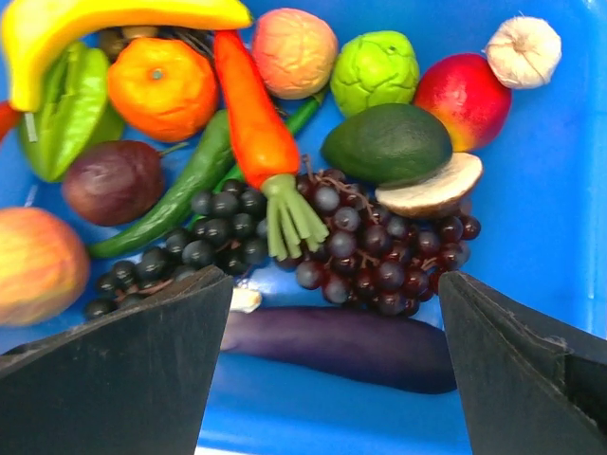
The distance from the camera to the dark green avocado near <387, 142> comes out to 0.266 m.
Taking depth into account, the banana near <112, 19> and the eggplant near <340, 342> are 0.262 m apart.
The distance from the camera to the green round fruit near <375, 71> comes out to 0.281 m.
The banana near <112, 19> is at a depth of 0.282 m.
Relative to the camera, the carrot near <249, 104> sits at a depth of 0.277 m.
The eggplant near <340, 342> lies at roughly 0.267 m from the camera.
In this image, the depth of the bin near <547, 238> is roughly 0.239 m.
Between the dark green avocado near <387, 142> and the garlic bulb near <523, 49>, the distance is 0.104 m.
